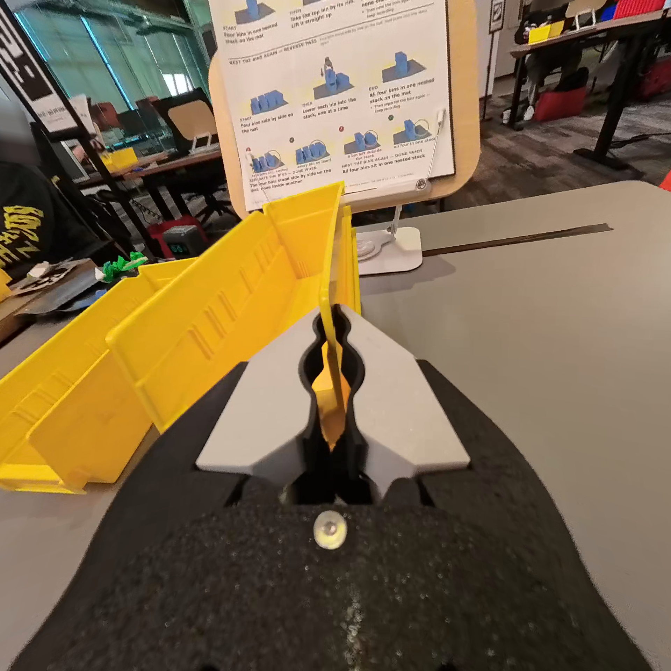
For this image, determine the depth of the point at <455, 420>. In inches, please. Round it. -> Around 3 in.
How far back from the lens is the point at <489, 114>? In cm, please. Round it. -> Around 430 cm.
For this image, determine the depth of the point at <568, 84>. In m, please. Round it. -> Around 3.18 m.
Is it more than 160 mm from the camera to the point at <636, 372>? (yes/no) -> Yes.
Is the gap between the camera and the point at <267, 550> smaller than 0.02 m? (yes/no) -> No.
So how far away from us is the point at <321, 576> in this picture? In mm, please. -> Around 44 mm.
